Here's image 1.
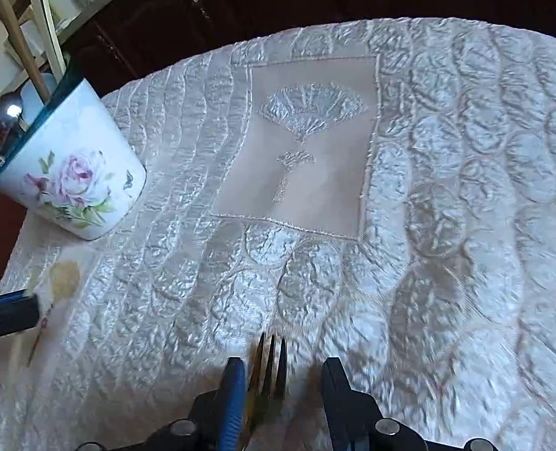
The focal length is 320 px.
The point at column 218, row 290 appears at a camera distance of 0.156 meters.
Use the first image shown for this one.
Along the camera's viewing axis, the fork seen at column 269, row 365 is 0.123 meters out.
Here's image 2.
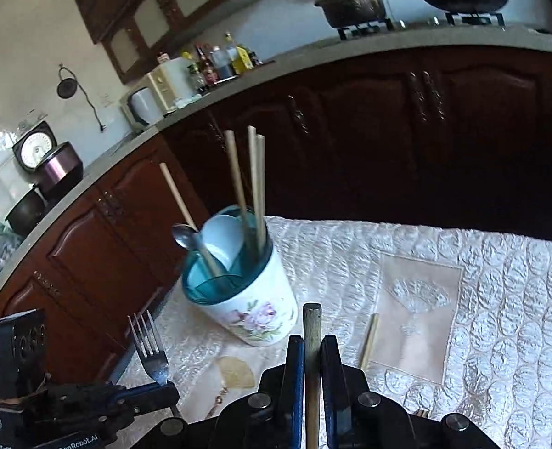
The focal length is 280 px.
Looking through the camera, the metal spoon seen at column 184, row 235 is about 0.336 meters away.
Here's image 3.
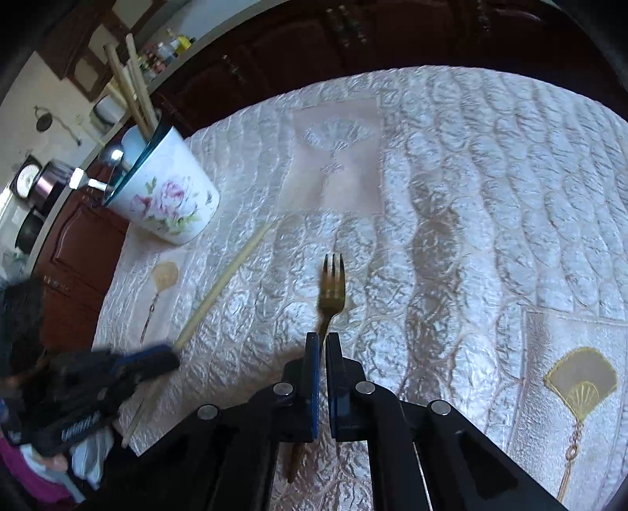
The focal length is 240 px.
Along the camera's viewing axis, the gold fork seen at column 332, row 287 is 0.153 meters out.
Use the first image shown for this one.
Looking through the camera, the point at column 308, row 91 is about 0.206 meters away.
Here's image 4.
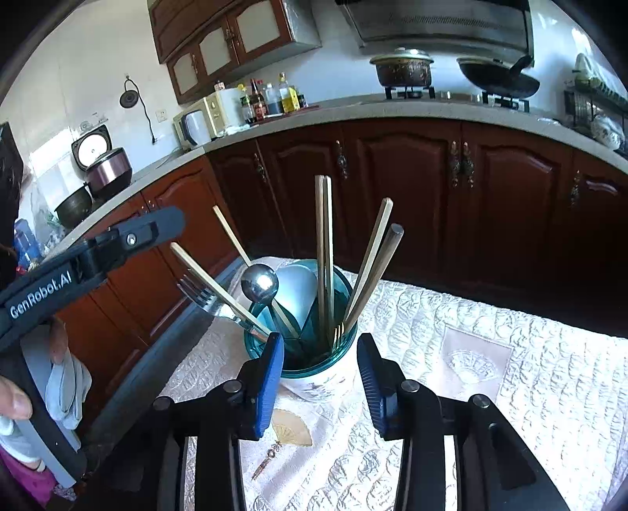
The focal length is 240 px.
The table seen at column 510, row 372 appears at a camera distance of 0.214 meters.
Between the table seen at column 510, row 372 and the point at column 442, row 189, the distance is 0.643 meters.
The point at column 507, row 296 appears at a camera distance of 0.774 meters.
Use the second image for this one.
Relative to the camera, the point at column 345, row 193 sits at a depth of 1.037 meters.
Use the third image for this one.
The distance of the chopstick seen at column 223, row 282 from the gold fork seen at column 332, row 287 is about 0.099 meters.
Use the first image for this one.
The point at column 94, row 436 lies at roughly 0.127 meters from the camera.
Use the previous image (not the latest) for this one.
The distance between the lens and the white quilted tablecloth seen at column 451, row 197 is 0.144 meters.
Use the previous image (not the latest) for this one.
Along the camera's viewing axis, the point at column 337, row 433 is 0.066 meters out.
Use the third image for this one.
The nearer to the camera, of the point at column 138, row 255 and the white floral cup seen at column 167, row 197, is the white floral cup seen at column 167, row 197.
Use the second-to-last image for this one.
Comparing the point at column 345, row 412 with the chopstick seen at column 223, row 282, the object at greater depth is the chopstick seen at column 223, row 282.
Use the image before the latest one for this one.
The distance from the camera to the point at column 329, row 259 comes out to 0.164 meters.
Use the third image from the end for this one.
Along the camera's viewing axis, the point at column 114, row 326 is 1.126 meters out.
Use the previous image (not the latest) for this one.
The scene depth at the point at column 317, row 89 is 0.205 meters.
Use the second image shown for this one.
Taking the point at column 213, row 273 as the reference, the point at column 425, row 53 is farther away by 0.217 meters.
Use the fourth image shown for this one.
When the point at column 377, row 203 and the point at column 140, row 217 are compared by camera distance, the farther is the point at column 377, row 203.
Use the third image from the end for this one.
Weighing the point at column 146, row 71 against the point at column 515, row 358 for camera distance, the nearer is the point at column 515, row 358.
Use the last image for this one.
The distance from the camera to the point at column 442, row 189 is 0.677 meters.
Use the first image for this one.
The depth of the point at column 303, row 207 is 0.169 meters.
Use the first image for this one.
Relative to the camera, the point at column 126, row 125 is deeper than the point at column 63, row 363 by 0.136 meters.
